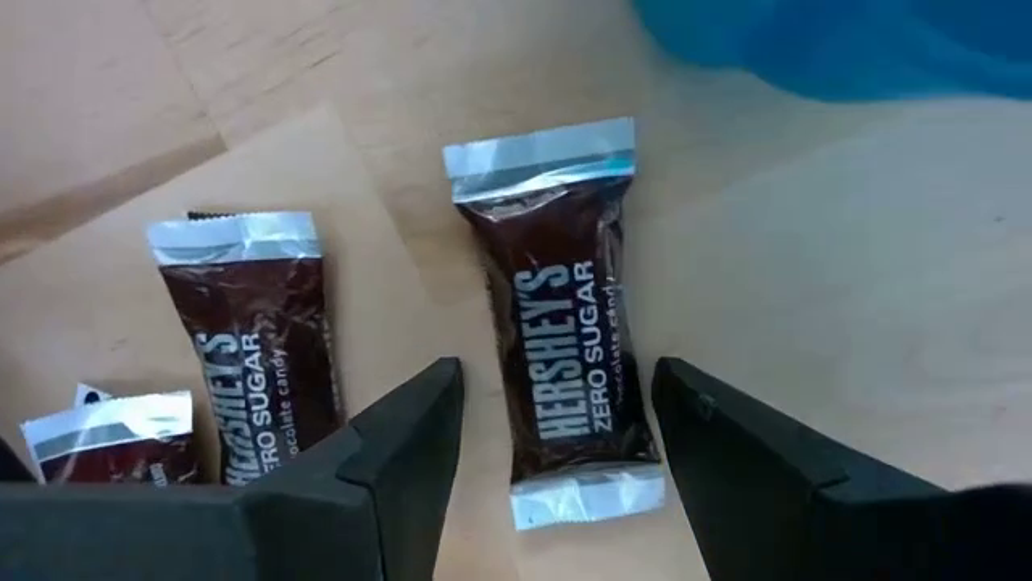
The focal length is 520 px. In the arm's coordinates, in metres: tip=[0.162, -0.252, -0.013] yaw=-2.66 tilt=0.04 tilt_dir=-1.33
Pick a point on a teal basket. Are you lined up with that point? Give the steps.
Teal basket: at (839, 39)
Where the gripper would land: (567, 386)
Offset right in the image ≈ 0.043 m
Offset up in the image ≈ 0.065 m
Image right, in the arm's axes = (cos(yaw), sin(yaw)) = (cos(-2.66), sin(-2.66)) = (-0.886, -0.463)
Image up, in the arm's axes = (-sin(yaw), cos(yaw)) = (0.463, -0.886)
Move = offset right × image right + offset up × image up = 0.043 × (-0.886, -0.463) + 0.065 × (0.463, -0.886) = (-0.008, -0.077) m
New position = tip + move = (0.162, -0.252) + (-0.008, -0.077) = (0.154, -0.329) m
Distance to move = √((-0.008)² + (-0.077)²) = 0.077 m
Lined up (within 0.02 m)? 0.077 ≥ 0.02, so no
